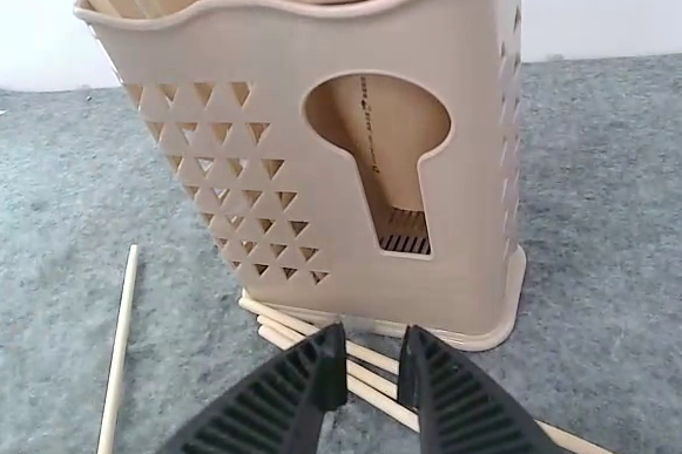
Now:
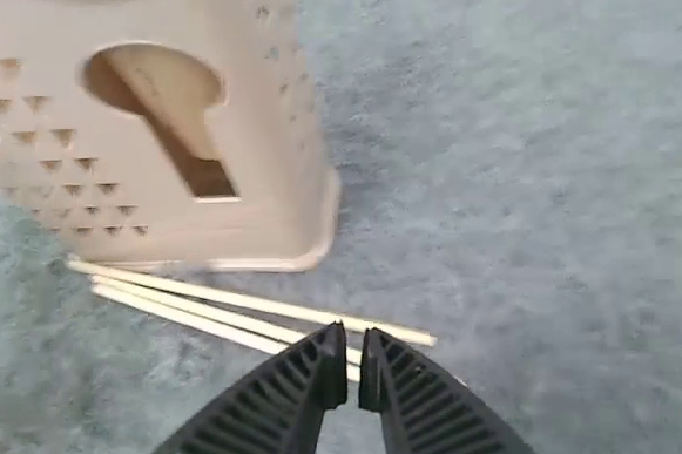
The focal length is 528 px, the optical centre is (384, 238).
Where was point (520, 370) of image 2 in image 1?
out of view
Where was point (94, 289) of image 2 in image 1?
[258, 330]
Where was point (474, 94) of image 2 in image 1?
out of view
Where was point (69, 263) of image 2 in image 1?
[239, 299]
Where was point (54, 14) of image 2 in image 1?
[303, 39]
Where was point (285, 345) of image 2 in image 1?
hidden
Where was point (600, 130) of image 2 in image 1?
out of view
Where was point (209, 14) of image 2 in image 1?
[459, 50]
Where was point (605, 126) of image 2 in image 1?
out of view
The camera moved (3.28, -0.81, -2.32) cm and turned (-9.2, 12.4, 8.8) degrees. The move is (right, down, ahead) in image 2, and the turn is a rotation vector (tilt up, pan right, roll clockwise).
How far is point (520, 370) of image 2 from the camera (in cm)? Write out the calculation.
Match in image 1: out of view, so can't triangulate
Depth ~ 21.7 cm
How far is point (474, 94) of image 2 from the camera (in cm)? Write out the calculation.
Match in image 1: out of view, so can't triangulate
Depth ~ 31.0 cm
